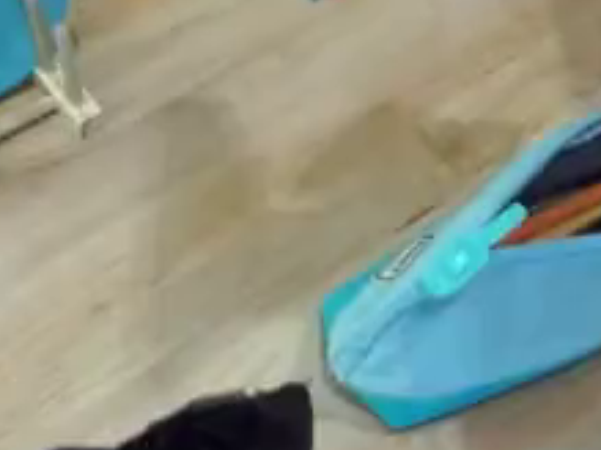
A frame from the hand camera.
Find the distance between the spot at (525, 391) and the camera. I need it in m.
0.498
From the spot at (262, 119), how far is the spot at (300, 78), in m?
0.037
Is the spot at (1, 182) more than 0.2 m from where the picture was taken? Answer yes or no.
yes
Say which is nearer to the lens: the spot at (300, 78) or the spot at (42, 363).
spot at (42, 363)
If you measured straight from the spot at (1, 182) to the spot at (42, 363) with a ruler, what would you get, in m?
0.104
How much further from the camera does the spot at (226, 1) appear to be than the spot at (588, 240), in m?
0.167
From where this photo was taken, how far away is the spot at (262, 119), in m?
0.563
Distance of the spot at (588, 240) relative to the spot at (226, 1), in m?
0.273
